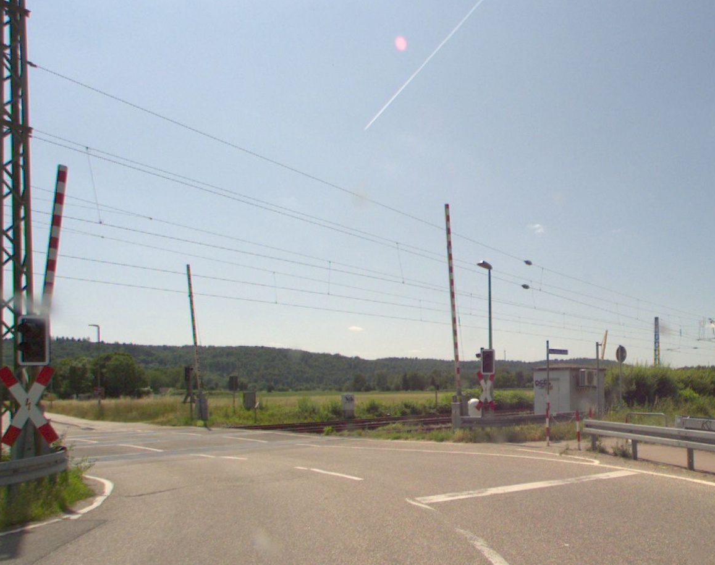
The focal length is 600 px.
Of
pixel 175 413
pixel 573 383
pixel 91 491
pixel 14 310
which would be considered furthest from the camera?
pixel 175 413

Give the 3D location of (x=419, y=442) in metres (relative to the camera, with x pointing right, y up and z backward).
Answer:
(1.90, -4.81, -18.24)

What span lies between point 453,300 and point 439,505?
490 inches

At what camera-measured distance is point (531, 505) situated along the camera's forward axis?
23.2 feet

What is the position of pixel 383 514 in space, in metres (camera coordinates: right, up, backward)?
(0.31, -2.81, -7.32)

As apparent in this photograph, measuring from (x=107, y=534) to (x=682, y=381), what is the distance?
2809 cm

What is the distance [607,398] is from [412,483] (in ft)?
60.7

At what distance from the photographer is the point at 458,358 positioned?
62.4 ft

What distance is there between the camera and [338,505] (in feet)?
26.4

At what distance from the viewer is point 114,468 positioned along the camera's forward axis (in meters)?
15.0

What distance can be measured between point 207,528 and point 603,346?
1387 cm

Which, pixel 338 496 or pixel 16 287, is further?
pixel 16 287

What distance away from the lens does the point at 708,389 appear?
30.0 m

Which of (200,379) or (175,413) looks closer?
(200,379)

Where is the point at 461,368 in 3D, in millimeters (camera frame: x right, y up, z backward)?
(3413, -2709, -19429)

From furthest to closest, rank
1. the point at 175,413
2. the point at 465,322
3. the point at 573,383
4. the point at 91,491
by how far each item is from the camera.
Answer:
the point at 175,413 > the point at 573,383 > the point at 465,322 > the point at 91,491

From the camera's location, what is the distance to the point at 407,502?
782 centimetres

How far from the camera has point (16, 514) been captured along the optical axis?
8814mm

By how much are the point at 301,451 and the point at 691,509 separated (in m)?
12.5

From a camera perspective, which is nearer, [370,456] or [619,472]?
[619,472]

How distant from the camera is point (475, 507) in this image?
7098mm

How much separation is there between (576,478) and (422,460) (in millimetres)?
4621

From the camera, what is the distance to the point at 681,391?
2571 cm
